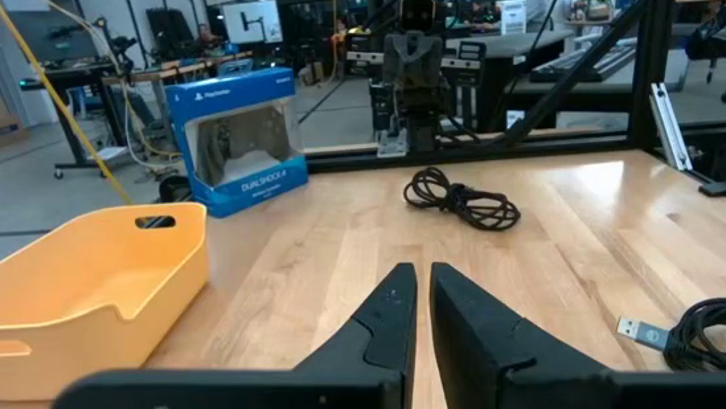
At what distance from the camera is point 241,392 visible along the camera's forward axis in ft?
0.12

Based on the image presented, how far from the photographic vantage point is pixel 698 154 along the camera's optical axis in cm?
69.4

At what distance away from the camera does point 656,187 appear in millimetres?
546

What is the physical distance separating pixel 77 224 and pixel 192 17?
595.7 centimetres

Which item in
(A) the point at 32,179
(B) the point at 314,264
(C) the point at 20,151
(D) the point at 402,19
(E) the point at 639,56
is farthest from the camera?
(C) the point at 20,151

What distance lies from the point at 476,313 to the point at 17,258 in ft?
1.45

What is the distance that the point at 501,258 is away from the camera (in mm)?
433

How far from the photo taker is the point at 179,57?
202.72 inches

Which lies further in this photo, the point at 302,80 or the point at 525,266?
the point at 302,80

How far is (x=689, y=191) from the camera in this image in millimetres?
527

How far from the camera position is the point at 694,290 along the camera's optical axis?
349 millimetres

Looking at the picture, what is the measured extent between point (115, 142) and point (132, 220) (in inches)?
180.09

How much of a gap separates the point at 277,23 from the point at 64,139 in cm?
296.7

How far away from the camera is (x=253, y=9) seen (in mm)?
5548

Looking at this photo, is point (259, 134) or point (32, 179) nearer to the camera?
point (259, 134)

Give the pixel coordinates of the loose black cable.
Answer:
(462, 200)

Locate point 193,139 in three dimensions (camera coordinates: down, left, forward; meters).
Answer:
(-0.088, 0.230, 0.594)

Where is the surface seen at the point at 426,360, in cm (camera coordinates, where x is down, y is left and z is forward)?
(11.7, -4.8, 31.6)
